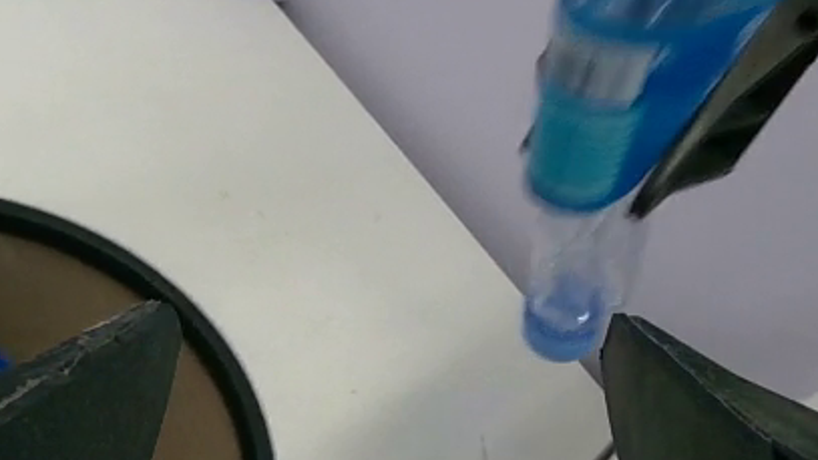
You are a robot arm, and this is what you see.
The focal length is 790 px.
The bottle @ [662, 49]: still ahead of the fingertips after they advance 5 cm in the direction they face? Yes or no? Answer: Yes.
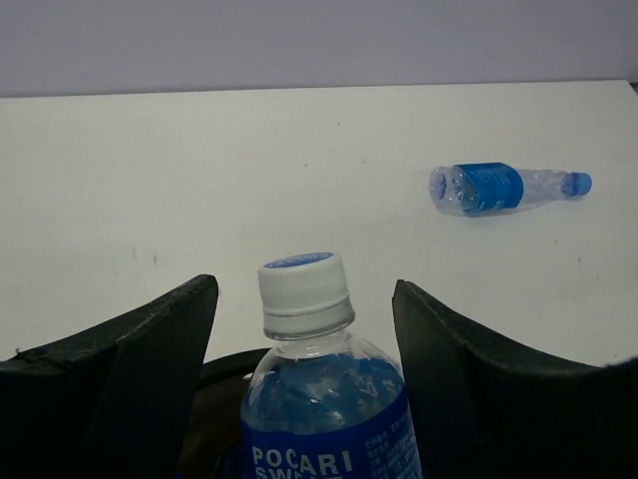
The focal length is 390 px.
The bottle @ [477, 189]: still ahead of the fingertips after they advance 20 cm in the direction they face? Yes or no? Answer: Yes.
